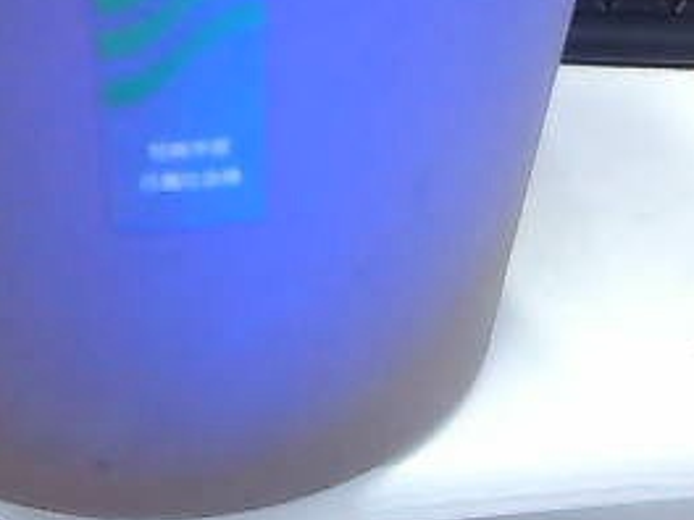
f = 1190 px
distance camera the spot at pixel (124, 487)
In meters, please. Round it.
0.23 m
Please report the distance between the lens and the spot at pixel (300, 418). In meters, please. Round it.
0.23 m
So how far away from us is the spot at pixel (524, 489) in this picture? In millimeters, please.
260 mm
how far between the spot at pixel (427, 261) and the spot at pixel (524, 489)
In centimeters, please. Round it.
6 cm
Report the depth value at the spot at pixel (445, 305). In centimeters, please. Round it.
24 cm
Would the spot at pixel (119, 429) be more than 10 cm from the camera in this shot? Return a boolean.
true
